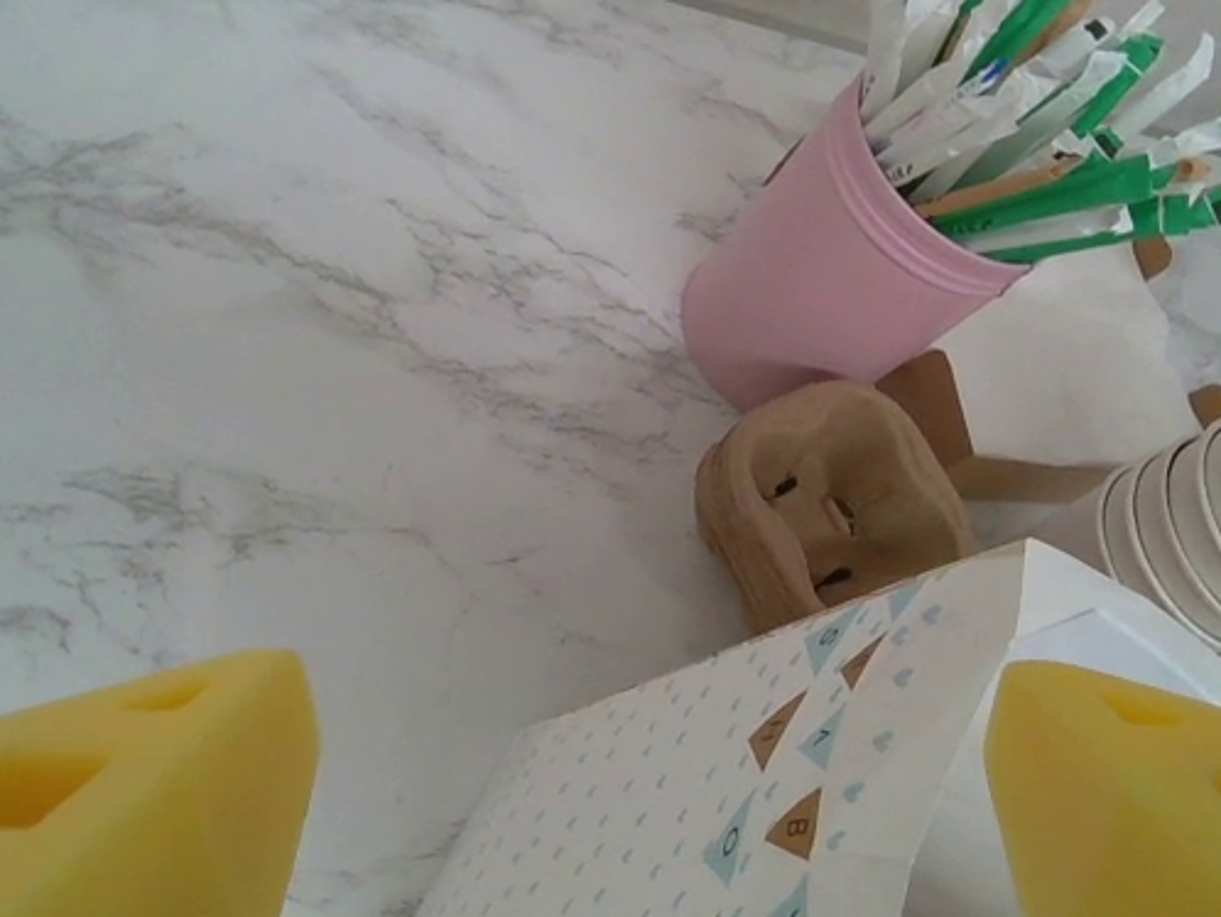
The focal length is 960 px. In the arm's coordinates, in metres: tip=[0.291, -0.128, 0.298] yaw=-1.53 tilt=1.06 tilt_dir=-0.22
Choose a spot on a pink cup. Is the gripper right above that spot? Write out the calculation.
Pink cup: at (829, 283)
Spot straight below the gripper: (312, 856)
Offset right in the picture ≈ 0.158 m
Offset up in the picture ≈ 0.218 m
Picture right, in the arm's axes = (cos(yaw), sin(yaw)) = (cos(-1.53), sin(-1.53)) = (0.041, -0.999)
Picture up, in the arm's axes = (-sin(yaw), cos(yaw)) = (0.999, 0.041)
Move = offset right * picture right + offset up * picture up = 0.158 * (0.041, -0.999) + 0.218 * (0.999, 0.041) = (0.224, -0.149) m
New position = tip + move = (0.291, -0.128) + (0.224, -0.149) = (0.515, -0.277) m
Distance to move = sqrt(0.224^2 + (-0.149)^2) = 0.269 m
Lined up (within 0.02 m)? 0.269 >= 0.02, so no
